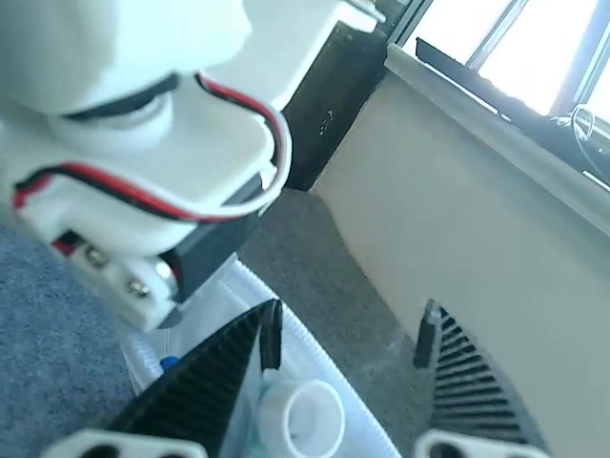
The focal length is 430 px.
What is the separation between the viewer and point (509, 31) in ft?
2.300

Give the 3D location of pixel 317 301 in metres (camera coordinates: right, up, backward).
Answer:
(0.001, -0.086, -0.516)

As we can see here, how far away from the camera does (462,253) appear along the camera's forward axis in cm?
53.1

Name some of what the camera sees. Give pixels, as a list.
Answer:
- cap [303,420]

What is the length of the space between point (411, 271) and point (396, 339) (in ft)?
0.310

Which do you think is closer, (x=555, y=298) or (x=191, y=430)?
(x=191, y=430)

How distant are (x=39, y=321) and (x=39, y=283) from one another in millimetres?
37

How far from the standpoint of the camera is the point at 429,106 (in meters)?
0.613

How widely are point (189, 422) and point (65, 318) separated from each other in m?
0.288

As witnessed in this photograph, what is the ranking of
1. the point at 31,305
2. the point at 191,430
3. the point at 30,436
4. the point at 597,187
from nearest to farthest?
the point at 191,430
the point at 30,436
the point at 31,305
the point at 597,187

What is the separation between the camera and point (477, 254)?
51.5cm

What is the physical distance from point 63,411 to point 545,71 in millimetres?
810

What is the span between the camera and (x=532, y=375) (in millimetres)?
447

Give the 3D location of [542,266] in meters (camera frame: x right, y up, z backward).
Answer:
(0.239, -0.039, -0.457)

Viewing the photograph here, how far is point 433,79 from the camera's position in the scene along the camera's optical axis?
1.935 feet

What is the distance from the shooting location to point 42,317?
309 millimetres

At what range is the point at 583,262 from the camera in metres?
0.428
